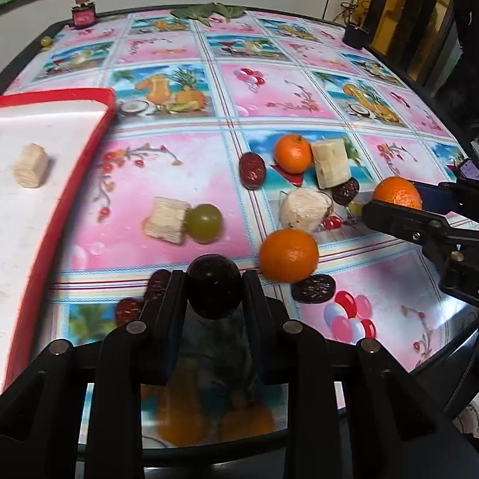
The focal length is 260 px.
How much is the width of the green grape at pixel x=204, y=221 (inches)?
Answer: 1.0 in.
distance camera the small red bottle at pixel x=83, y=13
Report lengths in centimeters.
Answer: 41.4 cm.
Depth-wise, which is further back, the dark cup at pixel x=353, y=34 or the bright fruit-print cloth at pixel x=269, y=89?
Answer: The dark cup.
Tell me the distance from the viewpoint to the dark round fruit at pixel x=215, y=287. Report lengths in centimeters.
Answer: 10.9 cm.
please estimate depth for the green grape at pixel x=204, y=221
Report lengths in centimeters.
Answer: 15.8 cm.
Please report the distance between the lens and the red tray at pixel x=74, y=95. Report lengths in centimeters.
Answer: 22.8 cm.
